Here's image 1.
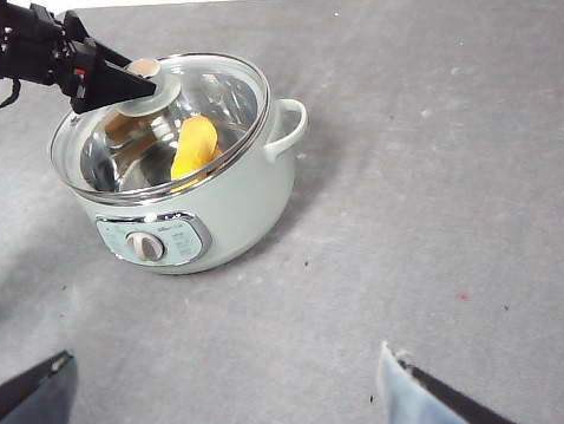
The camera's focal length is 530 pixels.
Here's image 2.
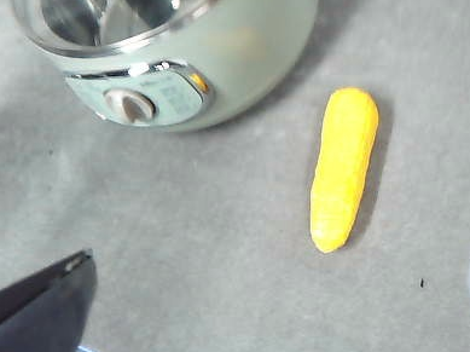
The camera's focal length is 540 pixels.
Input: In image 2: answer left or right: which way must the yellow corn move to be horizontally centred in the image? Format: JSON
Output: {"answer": "left"}
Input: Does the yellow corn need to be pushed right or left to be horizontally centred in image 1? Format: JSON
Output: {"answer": "right"}
